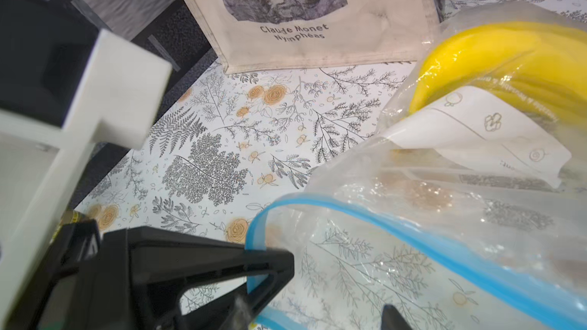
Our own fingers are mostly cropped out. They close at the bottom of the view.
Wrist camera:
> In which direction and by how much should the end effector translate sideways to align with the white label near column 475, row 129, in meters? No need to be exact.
0.11 m to the right.
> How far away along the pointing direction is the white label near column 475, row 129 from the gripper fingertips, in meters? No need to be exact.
That'd be 0.10 m.
